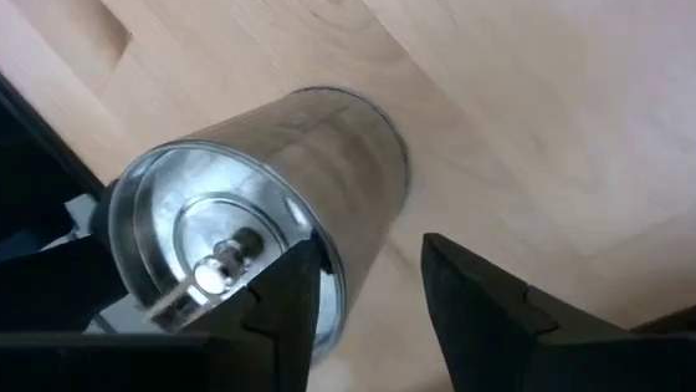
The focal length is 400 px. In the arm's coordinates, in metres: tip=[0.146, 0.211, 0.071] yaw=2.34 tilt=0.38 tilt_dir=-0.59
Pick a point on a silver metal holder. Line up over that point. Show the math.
Silver metal holder: at (267, 224)
Spot straight below the gripper: (422, 151)
Gap right in the picture ≈ -0.029 m
Gap up in the picture ≈ 0.004 m
Picture right, in the arm's axes = (cos(yaw), sin(yaw)) = (cos(2.34), sin(2.34)) = (-0.696, 0.718)
Picture up, in the arm's axes = (-sin(yaw), cos(yaw)) = (-0.718, -0.696)
Move = gap right × picture right + gap up × picture up = -0.029 × (-0.696, 0.718) + 0.004 × (-0.718, -0.696) = (0.017, -0.024) m
New position = tip + move = (0.146, 0.211) + (0.017, -0.024) = (0.163, 0.187) m
Distance to move = √(0.017² + (-0.024)²) = 0.029 m
Already lined up (within 0.02 m)? 0.029 ≥ 0.02, so no
